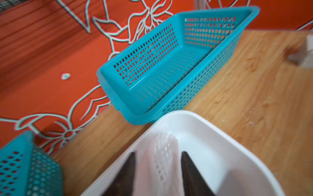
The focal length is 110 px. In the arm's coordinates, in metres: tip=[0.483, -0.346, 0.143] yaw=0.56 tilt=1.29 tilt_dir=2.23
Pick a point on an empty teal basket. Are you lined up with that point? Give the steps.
Empty teal basket: at (169, 68)
Going straight down, the gripper lands at: (184, 184)
Error right in the picture: about 0.003 m
Error up in the picture: about 0.300 m
Picture right, in the arm's axes = (cos(yaw), sin(yaw)) = (cos(0.56), sin(0.56)) = (0.847, 0.531)
Picture up, in the arm's axes = (-sin(yaw), cos(yaw)) = (-0.531, 0.847)
Move = error right * picture right + error up * picture up = 0.003 * (0.847, 0.531) + 0.300 * (-0.531, 0.847) = (-0.157, 0.256) m
New position = tip + move = (0.483, -0.346) + (-0.157, 0.256) = (0.326, -0.090) m
Length of the move = sqrt((-0.157)^2 + 0.256^2) = 0.300 m
Lined up (within 0.02 m)? 0.300 >= 0.02, so no
